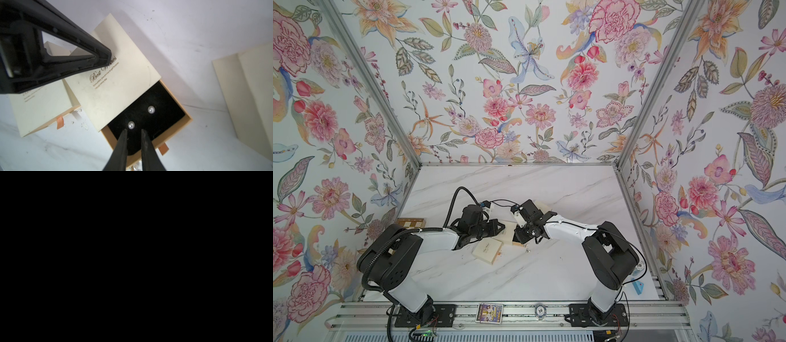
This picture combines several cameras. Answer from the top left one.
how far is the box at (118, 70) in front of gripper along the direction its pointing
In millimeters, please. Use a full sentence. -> The box at (118, 70) lies ahead of the gripper tips, along the gripper axis, by 39 millimeters.
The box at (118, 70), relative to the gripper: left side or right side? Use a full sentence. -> With respect to the fingers, the box at (118, 70) is located on the left.
